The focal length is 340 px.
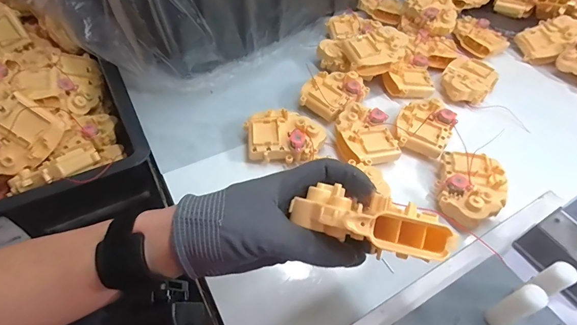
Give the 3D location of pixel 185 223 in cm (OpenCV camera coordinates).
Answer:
(-6.7, 4.0, 22.5)

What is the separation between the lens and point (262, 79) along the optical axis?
0.542 metres

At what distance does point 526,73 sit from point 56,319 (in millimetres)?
725

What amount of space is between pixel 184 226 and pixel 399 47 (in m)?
0.435

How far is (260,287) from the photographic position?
344mm

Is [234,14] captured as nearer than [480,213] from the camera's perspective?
No

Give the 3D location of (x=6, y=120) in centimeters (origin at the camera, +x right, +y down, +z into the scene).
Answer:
(-30.9, -4.6, 37.5)

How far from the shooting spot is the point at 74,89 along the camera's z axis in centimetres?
48.1

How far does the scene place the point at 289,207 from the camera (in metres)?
0.238

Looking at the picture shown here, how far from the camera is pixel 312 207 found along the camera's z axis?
0.744 feet

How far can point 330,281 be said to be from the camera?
34.1 cm

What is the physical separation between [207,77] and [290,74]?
5.19 inches

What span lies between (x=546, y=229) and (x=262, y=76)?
0.410m

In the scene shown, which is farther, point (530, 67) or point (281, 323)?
point (530, 67)

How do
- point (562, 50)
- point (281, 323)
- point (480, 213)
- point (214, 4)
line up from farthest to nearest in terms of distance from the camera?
point (562, 50) > point (214, 4) > point (480, 213) > point (281, 323)

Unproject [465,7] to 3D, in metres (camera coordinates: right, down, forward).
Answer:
(0.347, -0.304, 0.675)

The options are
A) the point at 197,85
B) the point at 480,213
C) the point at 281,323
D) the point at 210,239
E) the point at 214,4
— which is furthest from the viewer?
the point at 197,85

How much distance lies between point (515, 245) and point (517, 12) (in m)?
0.557

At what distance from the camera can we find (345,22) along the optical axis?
0.610m

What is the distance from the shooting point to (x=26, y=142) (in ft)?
1.266

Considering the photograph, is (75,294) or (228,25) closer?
(75,294)

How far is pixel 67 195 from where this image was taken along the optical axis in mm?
369

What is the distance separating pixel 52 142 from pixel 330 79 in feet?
1.196
